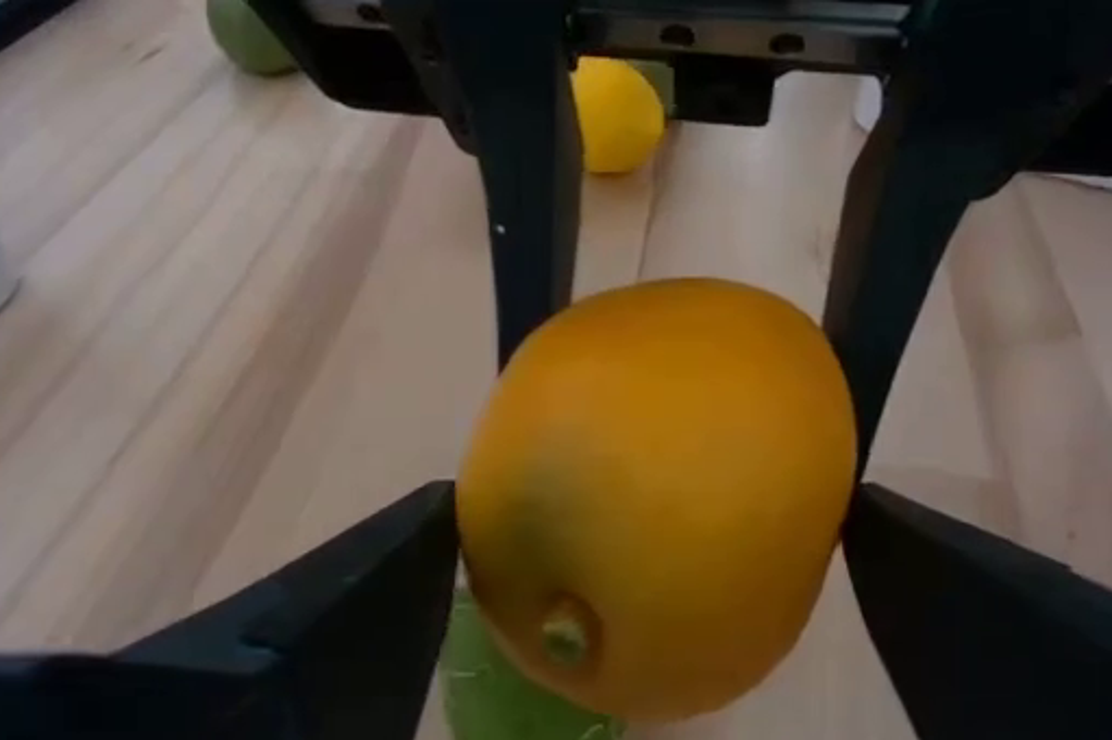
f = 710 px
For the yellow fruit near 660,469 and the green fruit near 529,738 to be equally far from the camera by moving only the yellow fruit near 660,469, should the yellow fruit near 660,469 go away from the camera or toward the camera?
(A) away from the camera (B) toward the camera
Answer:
(A) away from the camera
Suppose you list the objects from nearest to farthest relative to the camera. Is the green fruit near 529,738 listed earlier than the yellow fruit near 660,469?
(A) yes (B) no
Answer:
(B) no
